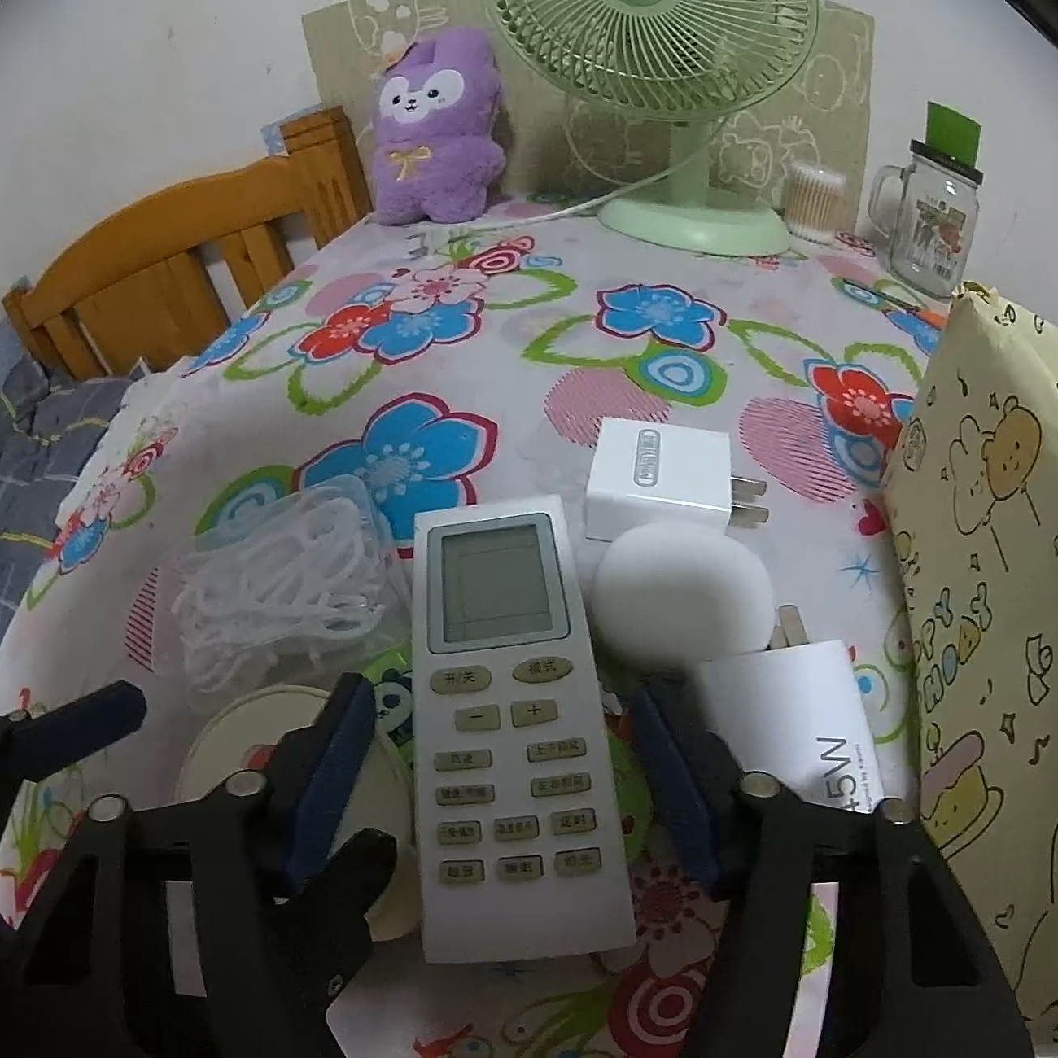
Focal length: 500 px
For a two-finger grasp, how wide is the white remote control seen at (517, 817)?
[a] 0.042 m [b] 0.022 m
[a]
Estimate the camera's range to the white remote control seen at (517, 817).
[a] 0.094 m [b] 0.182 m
[a]
